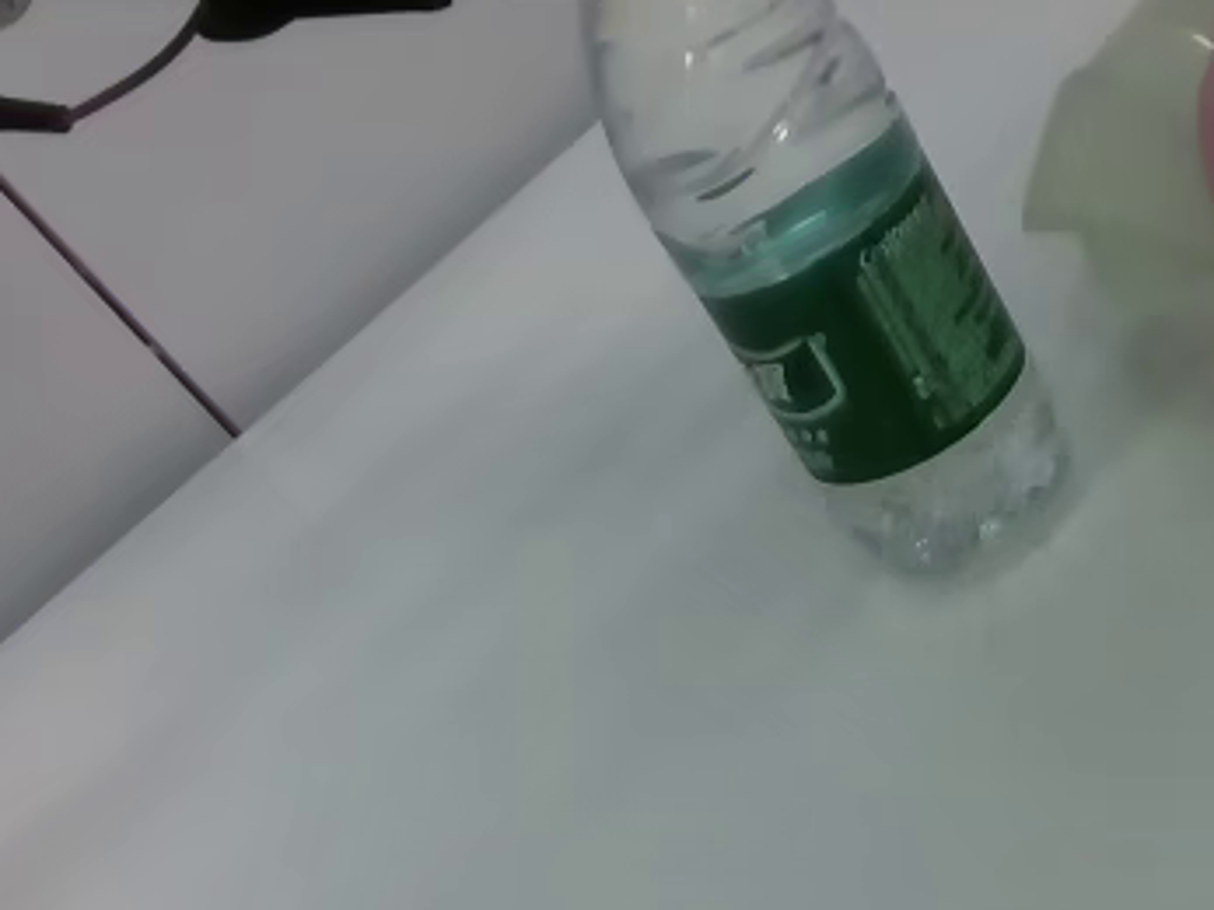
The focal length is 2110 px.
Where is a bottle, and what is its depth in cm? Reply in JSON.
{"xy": [760, 138], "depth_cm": 42.4}
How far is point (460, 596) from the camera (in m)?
0.643
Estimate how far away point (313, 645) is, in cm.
67.5
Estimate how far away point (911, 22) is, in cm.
79.5
